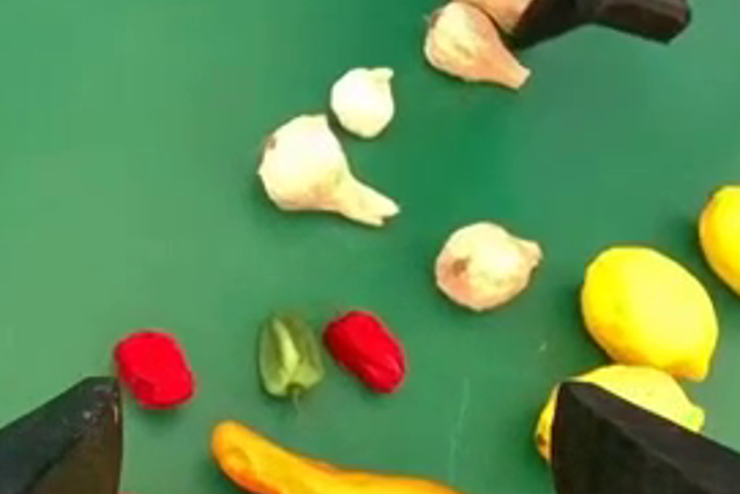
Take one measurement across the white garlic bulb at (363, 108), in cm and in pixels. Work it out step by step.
Physical span ≈ 3.5 cm
Endpoints: (363, 69), (363, 137)
Span in pixels = 137 − 69 = 68 px
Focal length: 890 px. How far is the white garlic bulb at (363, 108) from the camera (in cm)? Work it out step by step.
Depth = focal length × physical span ÷ span in pixels = 890 × 3.5 ÷ 68 = 45.8 cm
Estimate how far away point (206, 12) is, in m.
0.479
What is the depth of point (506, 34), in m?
0.512
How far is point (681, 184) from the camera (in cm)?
50.6
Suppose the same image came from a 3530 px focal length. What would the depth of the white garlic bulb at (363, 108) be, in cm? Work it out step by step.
Depth = focal length × physical span ÷ span in pixels = 3530 × 3.5 ÷ 68 = 181.7 cm
